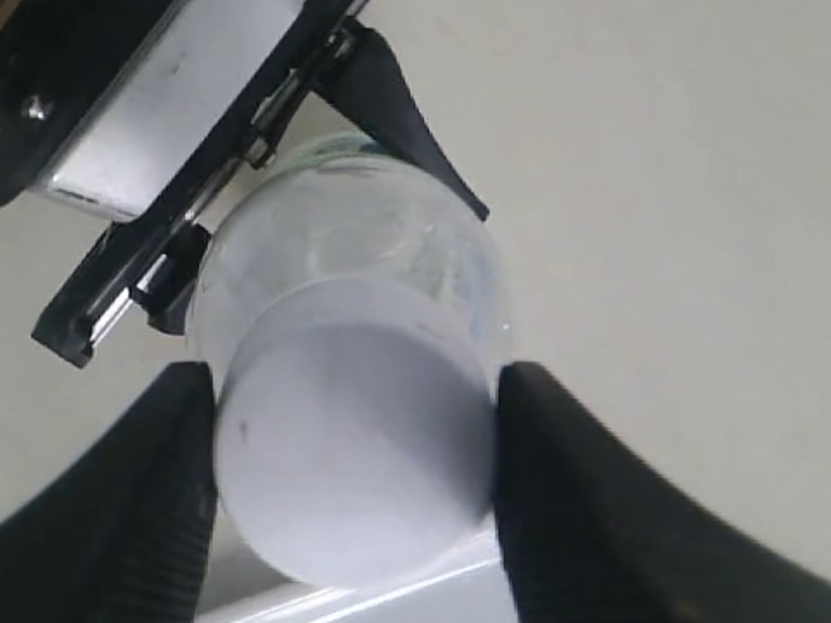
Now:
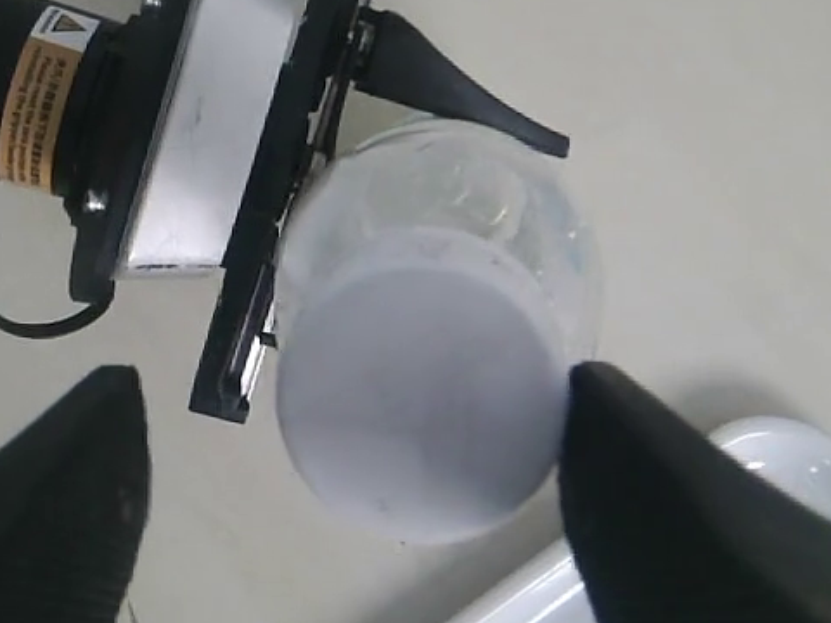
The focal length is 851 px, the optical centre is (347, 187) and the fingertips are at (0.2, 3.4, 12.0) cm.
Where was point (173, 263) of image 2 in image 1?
[94, 199]
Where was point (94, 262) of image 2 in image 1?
[14, 168]
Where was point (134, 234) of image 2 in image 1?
[67, 157]
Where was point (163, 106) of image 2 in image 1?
[144, 44]
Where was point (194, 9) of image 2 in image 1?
out of view
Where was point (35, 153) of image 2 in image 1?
out of view
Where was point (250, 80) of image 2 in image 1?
[238, 51]
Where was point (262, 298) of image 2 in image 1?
[147, 254]
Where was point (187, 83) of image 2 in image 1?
[178, 32]
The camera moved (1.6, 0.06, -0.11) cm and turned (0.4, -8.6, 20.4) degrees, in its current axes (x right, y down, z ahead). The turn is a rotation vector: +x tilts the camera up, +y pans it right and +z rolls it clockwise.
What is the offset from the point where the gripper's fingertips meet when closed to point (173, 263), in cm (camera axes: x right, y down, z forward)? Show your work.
In image 1: (94, 199)
Lens distortion: small
With the camera's turn undone = (94, 199) rotated by (-0.4, 8.6, -20.4) degrees = (246, 267)
Shift in x = 246 - 173 = 73 px
Pixels from centre = 246 - 347 = -101 px
Depth = (focal length * move right - pixels from centre * move ahead) / shift = (851 * 1.6 - (-101) * (-0.11)) / 73 = (1361.6 - 11.11) / 73 = 1350.49 / 73 = 18.5 cm
Right of the camera = (x - centre x) * depth / focal length = (173 - 347) * 18.5 / 851 = -3.8 cm
Down from the camera = (y - centre y) * depth / focal length = (263 - 187) * 18.5 / 851 = 1.7 cm
From the fingertips = (right, down, depth) - fingertips = (-3.8, 1.7, 18.5) - (0.2, 3.4, 12.0) = (-4.0, -1.7, 6.5) cm
Between the fingers? no
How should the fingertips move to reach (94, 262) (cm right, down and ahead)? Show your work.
In image 1: (14, 168)
Lens distortion: small
With the camera's turn undone = (14, 168) rotated by (-0.4, 8.6, -20.4) degrees = (166, 265)
Shift in x = 166 - 94 = 72 px
Pixels from centre = 166 - 347 = -181 px
Depth = (focal length * move right - pixels from centre * move ahead) / shift = (851 * 1.6 - (-181) * (-0.11)) / 72 = (1361.6 - 19.91) / 72 = 1341.69 / 72 = 18.6 cm
Right of the camera = (x - centre x) * depth / focal length = (94 - 347) * 18.6 / 851 = -5.5 cm
Down from the camera = (y - centre y) * depth / focal length = (262 - 187) * 18.6 / 851 = 1.6 cm
From the fingertips = (right, down, depth) - fingertips = (-5.5, 1.6, 18.6) - (0.2, 3.4, 12.0) = (-5.7, -1.8, 6.6) cm
Between the fingers? no
